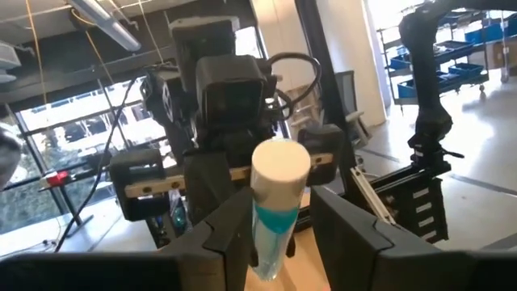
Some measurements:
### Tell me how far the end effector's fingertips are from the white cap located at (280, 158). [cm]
around 1.8 cm

